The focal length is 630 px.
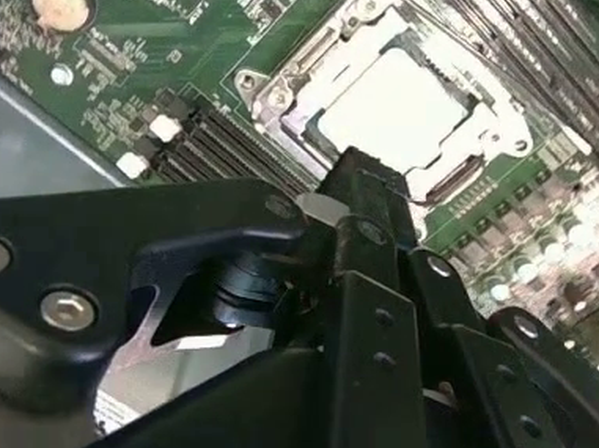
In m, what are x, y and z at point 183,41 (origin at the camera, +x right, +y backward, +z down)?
(-0.043, -0.233, -0.068)

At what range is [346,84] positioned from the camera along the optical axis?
23.0 centimetres

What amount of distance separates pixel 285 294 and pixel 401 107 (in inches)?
5.34

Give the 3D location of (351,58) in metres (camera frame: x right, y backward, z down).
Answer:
(0.019, -0.226, -0.060)

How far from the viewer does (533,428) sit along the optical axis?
8.6 cm

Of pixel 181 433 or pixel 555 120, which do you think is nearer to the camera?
pixel 181 433

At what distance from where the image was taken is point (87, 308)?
0.075 meters

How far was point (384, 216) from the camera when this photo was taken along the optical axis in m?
0.142

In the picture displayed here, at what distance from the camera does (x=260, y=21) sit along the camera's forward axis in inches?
8.96

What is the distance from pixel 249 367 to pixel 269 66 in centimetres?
17.1

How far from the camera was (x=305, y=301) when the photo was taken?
117 millimetres

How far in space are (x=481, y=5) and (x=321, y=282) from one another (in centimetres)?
14.8

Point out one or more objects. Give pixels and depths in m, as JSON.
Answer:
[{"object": "cpu", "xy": [387, 101], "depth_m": 0.232}]

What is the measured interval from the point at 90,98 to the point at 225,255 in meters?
0.162

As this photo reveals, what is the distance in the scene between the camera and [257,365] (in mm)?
85

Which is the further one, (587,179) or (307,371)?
(587,179)

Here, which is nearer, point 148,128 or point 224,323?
point 224,323

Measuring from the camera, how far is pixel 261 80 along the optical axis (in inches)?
9.34
